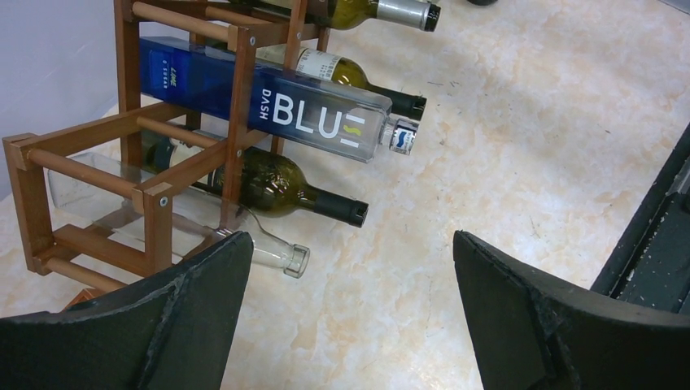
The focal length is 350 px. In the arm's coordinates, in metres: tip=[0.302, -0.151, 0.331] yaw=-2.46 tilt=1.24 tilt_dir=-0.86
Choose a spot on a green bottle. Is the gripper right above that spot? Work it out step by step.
Green bottle: pixel (277, 191)
Going straight down, the gripper lands at: (369, 300)
Error right in the picture ≈ -0.099 m
Error up in the picture ≈ 0.108 m
Picture right, in the arm's axes = (cos(yaw), sin(yaw)) = (cos(-2.46), sin(-2.46)) = (-0.777, -0.630)
Picture up, in the arm's axes = (-sin(yaw), cos(yaw)) = (0.630, -0.777)
Move = error right · picture right + error up · picture up = -0.099 · (-0.777, -0.630) + 0.108 · (0.630, -0.777) = (0.145, -0.022) m
Goal = tip + move = (0.302, -0.151) + (0.145, -0.022) = (0.447, -0.173) m
Distance to move = √(0.145² + (-0.022)²) = 0.147 m
Lined up (within 0.02 m)? 0.147 ≥ 0.02, so no
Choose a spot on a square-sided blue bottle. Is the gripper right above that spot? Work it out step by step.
Square-sided blue bottle: pixel (329, 115)
Going straight down, the gripper lands at: (369, 300)
Error right in the picture ≈ -0.032 m
Error up in the picture ≈ 0.159 m
Picture right, in the arm's axes = (cos(yaw), sin(yaw)) = (cos(-2.46), sin(-2.46)) = (-0.777, -0.630)
Picture up, in the arm's axes = (-sin(yaw), cos(yaw)) = (0.630, -0.777)
Move = error right · picture right + error up · picture up = -0.032 · (-0.777, -0.630) + 0.159 · (0.630, -0.777) = (0.125, -0.103) m
Goal = tip + move = (0.302, -0.151) + (0.125, -0.103) = (0.427, -0.254) m
Distance to move = √(0.125² + (-0.103)²) = 0.162 m
Lined up (within 0.02 m)? 0.162 ≥ 0.02, so no
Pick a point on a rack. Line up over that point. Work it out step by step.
Rack: pixel (257, 28)
Going straight down, the gripper lands at: (369, 300)
Error right in the picture ≈ -0.091 m
Error up in the picture ≈ 0.215 m
Picture right, in the arm's axes = (cos(yaw), sin(yaw)) = (cos(-2.46), sin(-2.46)) = (-0.777, -0.630)
Picture up, in the arm's axes = (-sin(yaw), cos(yaw)) = (0.630, -0.777)
Move = error right · picture right + error up · picture up = -0.091 · (-0.777, -0.630) + 0.215 · (0.630, -0.777) = (0.206, -0.110) m
Goal = tip + move = (0.302, -0.151) + (0.206, -0.110) = (0.508, -0.261) m
Distance to move = √(0.206² + (-0.110)²) = 0.234 m
Lined up already (within 0.02 m)? 0.234 ≥ 0.02, so no
